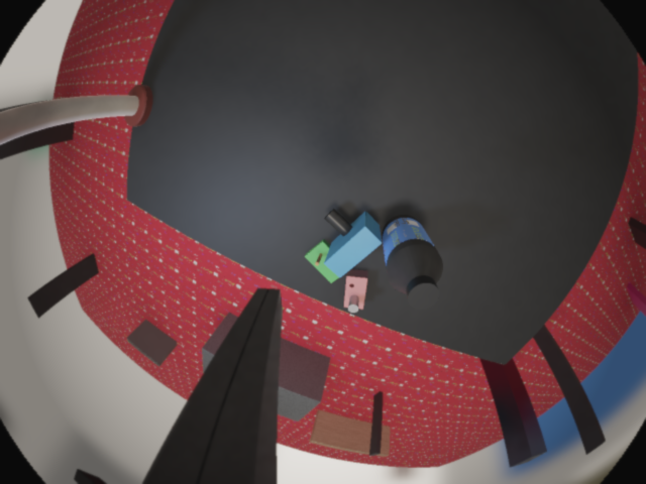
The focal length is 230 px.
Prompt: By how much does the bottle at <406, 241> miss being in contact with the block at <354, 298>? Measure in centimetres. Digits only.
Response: 4.9

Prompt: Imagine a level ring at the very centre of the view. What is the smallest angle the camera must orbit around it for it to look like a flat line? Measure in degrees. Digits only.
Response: 64

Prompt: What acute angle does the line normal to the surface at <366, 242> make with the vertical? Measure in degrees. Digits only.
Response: 0

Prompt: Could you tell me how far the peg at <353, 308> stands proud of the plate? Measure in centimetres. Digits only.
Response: 2.5

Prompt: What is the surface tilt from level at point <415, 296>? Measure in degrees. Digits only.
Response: 1

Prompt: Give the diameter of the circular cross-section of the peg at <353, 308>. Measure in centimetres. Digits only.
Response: 1.6

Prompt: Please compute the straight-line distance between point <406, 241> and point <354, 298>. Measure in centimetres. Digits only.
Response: 15.0

